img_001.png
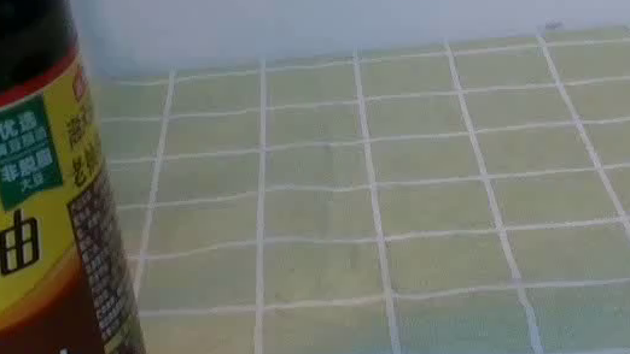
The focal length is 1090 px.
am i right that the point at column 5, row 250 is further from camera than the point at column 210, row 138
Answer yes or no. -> no
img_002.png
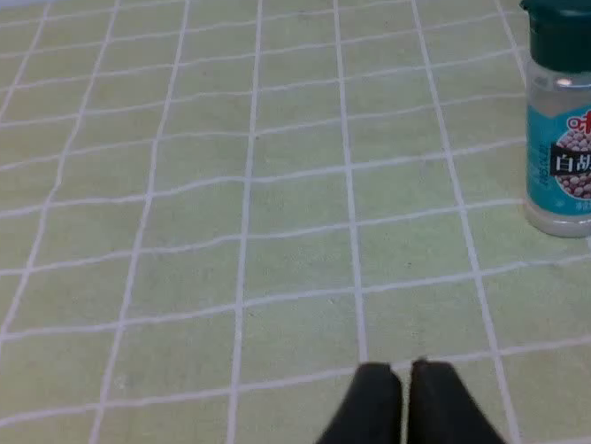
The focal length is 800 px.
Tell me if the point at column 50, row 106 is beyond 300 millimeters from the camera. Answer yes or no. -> yes
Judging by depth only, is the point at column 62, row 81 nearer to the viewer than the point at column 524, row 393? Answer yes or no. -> no
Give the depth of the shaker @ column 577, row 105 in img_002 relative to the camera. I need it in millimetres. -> 276
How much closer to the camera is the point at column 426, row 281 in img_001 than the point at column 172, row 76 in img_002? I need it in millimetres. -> 66
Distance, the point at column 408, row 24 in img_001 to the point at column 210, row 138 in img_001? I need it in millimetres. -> 133
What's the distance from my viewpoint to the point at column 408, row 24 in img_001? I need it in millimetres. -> 579
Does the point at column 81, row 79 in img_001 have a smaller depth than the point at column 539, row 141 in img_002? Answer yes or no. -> yes
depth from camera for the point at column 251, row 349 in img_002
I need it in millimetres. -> 307
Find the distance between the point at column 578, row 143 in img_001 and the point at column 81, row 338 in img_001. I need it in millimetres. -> 285
